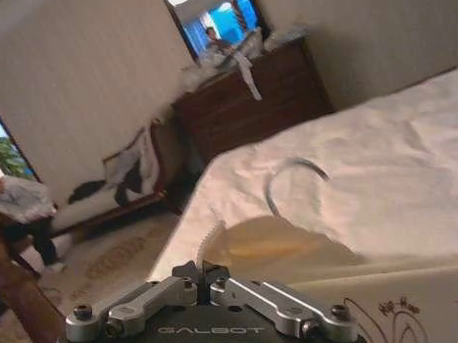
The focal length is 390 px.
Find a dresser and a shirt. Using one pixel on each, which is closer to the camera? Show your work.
Dresser: pixel (221, 115), depth ≈ 323.2 cm
Shirt: pixel (25, 201), depth ≈ 377.9 cm
Depths: 323.2 < 377.9
Closer to the camera: dresser
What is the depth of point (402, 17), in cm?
302.8
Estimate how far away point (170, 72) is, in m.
3.72
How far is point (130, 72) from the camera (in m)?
3.83
